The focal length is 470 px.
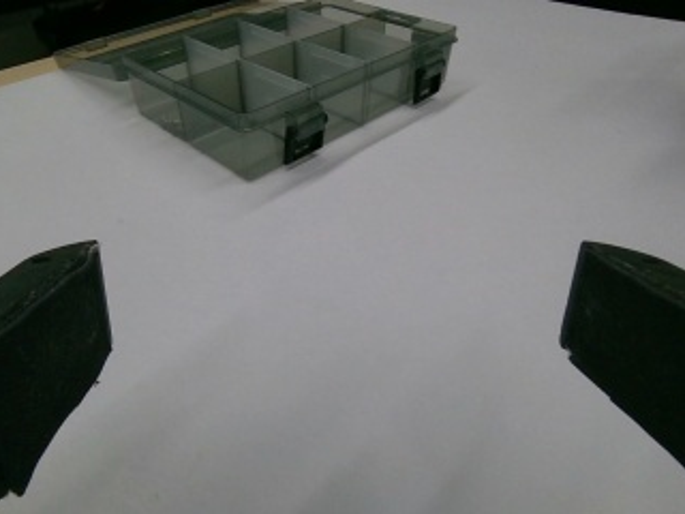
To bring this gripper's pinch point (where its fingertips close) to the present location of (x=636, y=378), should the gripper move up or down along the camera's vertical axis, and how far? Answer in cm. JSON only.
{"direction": "down", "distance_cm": 1.8}

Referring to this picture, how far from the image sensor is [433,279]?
0.683ft

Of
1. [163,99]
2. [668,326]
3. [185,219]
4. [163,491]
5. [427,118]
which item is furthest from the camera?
[427,118]

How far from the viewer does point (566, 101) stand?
351mm

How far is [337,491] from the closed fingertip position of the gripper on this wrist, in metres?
0.07

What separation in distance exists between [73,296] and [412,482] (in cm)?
11.3

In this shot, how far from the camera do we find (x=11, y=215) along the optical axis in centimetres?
22.8

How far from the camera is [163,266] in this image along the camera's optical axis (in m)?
0.20

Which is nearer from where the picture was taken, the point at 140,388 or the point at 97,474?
the point at 97,474

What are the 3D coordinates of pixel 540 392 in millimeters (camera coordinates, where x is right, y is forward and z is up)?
(69, 169, -48)

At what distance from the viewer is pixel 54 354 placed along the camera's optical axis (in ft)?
0.23

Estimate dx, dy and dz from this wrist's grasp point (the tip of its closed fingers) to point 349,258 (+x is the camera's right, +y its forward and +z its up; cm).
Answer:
(0.3, 10.4, 0.2)

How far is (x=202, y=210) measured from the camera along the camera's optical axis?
23.7 centimetres

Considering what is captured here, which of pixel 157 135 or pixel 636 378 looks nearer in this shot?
pixel 636 378

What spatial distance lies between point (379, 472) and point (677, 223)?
204mm

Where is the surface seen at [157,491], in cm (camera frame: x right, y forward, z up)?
(-5.6, 13.5, -7.1)

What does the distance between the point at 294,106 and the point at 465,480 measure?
0.631 ft

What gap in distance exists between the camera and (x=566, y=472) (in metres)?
0.15

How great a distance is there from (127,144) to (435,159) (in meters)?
0.19

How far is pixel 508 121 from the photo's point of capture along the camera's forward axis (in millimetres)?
325

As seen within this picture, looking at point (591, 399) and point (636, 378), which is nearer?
point (636, 378)

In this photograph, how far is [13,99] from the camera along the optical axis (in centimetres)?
32.8

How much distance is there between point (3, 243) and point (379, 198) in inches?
7.49

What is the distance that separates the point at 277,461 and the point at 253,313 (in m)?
0.06

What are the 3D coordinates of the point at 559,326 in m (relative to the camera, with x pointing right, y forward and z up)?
(0.086, 0.192, -0.028)

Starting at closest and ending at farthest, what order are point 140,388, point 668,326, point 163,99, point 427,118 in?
point 668,326
point 140,388
point 163,99
point 427,118

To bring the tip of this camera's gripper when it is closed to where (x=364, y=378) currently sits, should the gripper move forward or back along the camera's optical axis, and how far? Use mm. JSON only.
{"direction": "forward", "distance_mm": 57}
